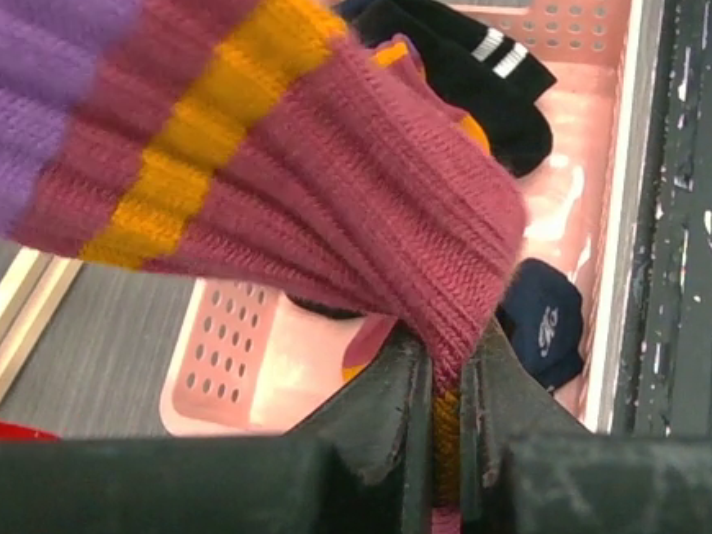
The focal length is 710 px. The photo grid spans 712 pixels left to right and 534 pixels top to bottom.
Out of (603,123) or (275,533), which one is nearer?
(275,533)

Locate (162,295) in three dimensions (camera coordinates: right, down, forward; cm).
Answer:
(-12.3, 1.8, 48.2)

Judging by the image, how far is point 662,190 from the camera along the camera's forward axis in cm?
41.1

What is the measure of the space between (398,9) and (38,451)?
15.69 inches

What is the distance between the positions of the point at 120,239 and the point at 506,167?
327mm

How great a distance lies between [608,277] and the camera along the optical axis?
320 millimetres

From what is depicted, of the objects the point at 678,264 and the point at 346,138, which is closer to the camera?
the point at 346,138

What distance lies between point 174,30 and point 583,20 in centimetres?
36.4

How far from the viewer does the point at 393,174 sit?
0.112 meters

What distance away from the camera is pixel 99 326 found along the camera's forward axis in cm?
48.7

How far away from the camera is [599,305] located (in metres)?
0.316

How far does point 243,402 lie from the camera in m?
0.426

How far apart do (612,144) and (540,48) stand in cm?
9.5

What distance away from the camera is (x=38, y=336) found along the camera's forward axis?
1.614 ft

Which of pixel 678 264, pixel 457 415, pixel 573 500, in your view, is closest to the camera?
pixel 573 500

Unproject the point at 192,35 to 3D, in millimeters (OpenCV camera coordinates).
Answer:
(-24, -34, 106)

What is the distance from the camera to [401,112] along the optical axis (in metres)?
0.110

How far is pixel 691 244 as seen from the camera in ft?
1.293

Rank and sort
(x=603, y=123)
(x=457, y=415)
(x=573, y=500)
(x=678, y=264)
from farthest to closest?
(x=603, y=123), (x=678, y=264), (x=457, y=415), (x=573, y=500)

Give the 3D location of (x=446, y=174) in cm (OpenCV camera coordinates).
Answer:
(1.5, -1.5, 11.3)

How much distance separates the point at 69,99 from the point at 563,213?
34.9cm

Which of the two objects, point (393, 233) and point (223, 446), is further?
point (393, 233)

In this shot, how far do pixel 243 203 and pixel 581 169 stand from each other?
0.345m
